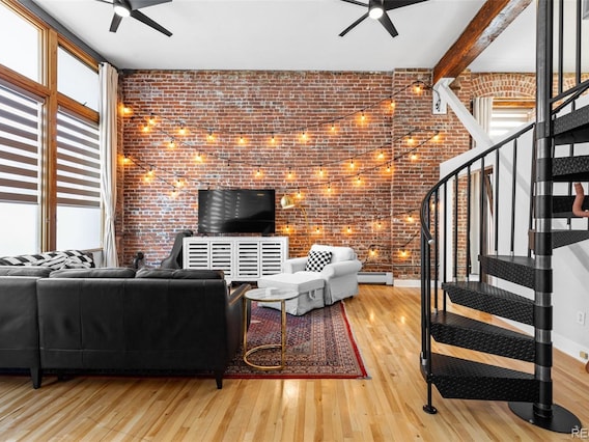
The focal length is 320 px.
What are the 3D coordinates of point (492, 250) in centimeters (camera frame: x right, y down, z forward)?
(333, 50, 529)

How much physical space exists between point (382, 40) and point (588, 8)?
2.40 m

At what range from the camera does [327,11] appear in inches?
162

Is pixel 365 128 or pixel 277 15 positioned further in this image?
pixel 365 128

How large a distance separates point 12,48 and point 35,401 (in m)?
4.12

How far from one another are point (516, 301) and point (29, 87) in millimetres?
5642

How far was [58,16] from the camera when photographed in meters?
4.43

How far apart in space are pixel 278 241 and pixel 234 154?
6.05 ft

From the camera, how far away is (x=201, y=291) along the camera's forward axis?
7.36 ft

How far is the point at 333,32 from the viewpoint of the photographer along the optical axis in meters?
4.58

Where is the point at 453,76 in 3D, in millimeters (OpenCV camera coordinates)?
(2640, -2396, 5223)

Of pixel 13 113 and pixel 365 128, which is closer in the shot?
pixel 13 113

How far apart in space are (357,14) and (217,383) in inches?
177

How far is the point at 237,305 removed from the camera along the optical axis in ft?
8.58

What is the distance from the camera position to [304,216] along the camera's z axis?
588cm

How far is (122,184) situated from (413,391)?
577 cm

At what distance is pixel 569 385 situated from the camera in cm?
228

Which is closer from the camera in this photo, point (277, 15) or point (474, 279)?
point (277, 15)

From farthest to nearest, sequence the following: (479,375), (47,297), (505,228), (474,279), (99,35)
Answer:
(474,279) > (99,35) > (505,228) > (47,297) > (479,375)

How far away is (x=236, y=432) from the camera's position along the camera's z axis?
1857 mm

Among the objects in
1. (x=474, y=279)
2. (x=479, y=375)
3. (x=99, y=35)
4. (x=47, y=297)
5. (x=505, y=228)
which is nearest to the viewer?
(x=479, y=375)

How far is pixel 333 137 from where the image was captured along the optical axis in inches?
231

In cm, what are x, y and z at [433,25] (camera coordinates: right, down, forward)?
(192, -269, 435)
